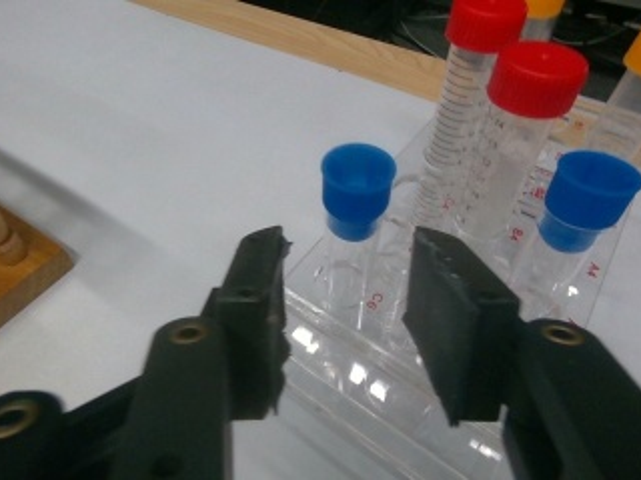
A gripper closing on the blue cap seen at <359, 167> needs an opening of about 0.6 inches.
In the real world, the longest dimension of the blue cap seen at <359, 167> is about 0.9 inches.
